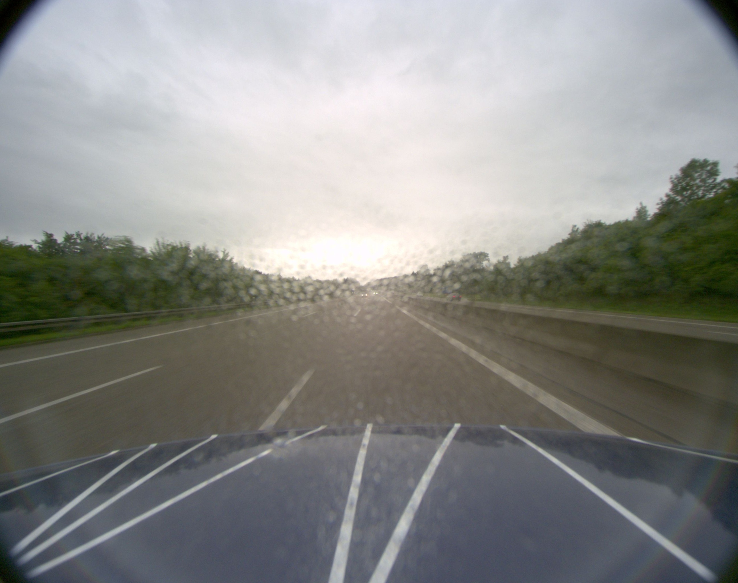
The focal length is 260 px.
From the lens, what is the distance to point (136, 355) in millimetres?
7435

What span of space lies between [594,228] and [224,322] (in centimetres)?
6232

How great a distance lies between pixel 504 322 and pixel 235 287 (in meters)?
29.2

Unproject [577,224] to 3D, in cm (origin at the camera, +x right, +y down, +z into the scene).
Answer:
(4503, -1516, 5641)

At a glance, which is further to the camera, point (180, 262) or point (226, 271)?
point (226, 271)

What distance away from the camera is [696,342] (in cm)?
905

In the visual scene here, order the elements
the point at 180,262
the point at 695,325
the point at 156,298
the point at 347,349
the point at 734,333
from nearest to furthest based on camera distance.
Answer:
the point at 347,349 < the point at 734,333 < the point at 695,325 < the point at 156,298 < the point at 180,262

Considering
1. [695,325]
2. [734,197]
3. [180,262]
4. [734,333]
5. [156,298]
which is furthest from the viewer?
[734,197]

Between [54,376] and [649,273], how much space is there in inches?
1554

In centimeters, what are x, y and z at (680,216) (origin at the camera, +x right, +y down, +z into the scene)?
(4319, -1086, 3606)

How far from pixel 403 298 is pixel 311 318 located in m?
26.3

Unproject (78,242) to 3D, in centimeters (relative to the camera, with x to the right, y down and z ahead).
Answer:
(-5865, -1030, 5197)

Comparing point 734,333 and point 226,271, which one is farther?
point 226,271

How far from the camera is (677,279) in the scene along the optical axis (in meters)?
24.1

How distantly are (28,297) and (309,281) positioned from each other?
180ft

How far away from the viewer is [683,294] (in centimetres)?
2221

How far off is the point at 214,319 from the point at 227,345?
1029 centimetres

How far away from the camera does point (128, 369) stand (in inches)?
243

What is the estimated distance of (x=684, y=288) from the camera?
22.7 m

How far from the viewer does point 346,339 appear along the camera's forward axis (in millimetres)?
9340

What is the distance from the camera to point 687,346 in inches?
314

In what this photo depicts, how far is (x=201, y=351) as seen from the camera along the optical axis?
7.84m

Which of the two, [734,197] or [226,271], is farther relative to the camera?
[734,197]
